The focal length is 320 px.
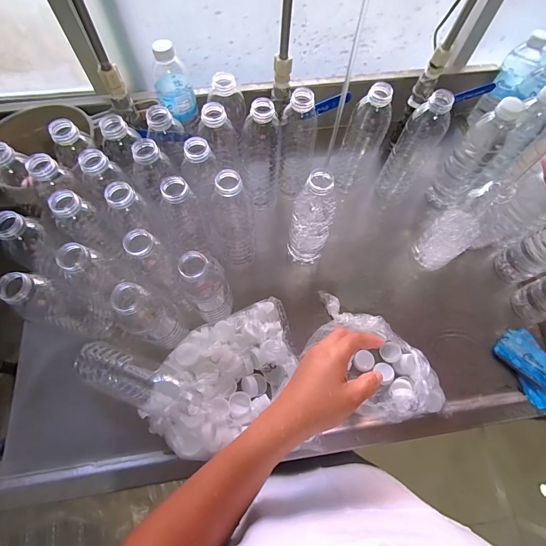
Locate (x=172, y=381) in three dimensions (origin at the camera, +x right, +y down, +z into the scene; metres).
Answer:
(-0.126, 0.135, 0.406)

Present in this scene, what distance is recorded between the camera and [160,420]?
418 millimetres

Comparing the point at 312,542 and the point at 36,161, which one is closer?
the point at 312,542

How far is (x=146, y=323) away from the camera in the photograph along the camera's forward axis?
14.61 inches

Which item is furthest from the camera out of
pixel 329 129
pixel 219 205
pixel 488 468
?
pixel 488 468

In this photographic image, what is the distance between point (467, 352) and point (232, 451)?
420mm

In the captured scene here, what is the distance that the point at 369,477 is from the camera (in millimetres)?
395

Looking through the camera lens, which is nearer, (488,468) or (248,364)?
(248,364)

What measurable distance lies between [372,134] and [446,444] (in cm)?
127.2

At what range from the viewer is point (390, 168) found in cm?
60.6

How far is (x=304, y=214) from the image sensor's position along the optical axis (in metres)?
0.45

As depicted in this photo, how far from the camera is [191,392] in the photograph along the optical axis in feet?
1.26

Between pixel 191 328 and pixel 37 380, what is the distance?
24.4cm

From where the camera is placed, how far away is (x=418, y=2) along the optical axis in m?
0.59

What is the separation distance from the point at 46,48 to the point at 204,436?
72.6 cm

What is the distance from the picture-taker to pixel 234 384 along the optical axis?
0.47 m

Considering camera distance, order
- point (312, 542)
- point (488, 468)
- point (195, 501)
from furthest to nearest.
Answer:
point (488, 468)
point (195, 501)
point (312, 542)

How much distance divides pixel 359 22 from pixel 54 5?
50.8 cm

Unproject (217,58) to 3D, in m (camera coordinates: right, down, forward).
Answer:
(-0.106, -0.412, 0.622)

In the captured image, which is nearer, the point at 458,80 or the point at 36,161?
the point at 36,161

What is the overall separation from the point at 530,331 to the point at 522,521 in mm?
1176

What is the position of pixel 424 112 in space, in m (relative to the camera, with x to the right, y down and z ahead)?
(0.221, -0.235, 0.474)

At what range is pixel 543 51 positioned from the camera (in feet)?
1.98
